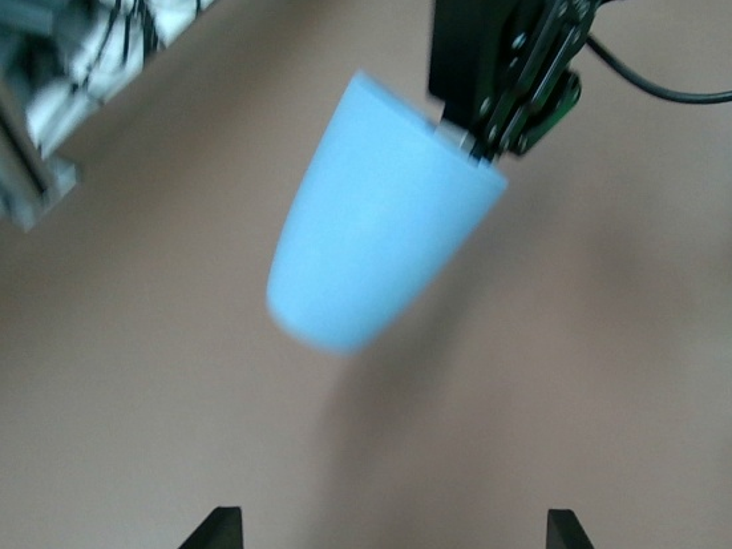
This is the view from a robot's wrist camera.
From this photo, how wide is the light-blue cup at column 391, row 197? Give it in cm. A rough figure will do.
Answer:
9 cm.
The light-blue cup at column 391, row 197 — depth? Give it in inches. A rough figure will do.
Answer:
10 in.
